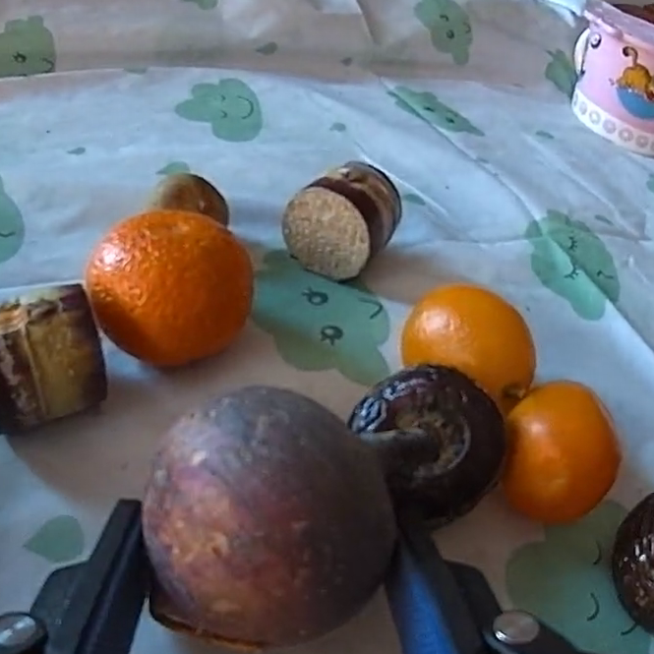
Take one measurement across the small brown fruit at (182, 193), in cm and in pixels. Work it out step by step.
True size: about 2.4 cm
Edge pixels: (157, 187), (227, 205)
Size in pixels = sqrt((227 - 157)^2 + (205 - 187)^2) = 72 px
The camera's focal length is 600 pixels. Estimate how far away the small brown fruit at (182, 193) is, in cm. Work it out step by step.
Distance from the camera = focal length * true size / size in pixels = 600 * 2.4 / 72 = 20.0 cm
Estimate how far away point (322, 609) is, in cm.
9.0
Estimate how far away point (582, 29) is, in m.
0.405
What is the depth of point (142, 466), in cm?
14.5
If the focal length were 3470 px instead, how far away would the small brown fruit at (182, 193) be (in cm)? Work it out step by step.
Distance from the camera = focal length * true size / size in pixels = 3470 * 2.4 / 72 = 115.7 cm
